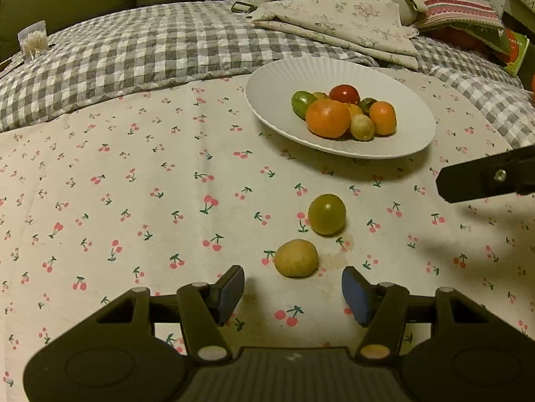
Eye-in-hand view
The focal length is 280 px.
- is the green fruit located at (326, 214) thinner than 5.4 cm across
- Yes
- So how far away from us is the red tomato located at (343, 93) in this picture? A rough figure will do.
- 29 cm
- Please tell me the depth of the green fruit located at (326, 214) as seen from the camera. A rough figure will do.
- 19 cm
